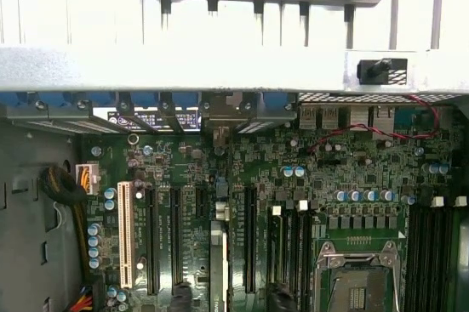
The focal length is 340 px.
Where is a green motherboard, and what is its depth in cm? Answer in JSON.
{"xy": [313, 221], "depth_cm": 28.5}
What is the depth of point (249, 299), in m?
0.289
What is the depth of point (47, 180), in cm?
21.0
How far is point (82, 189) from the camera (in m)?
0.237
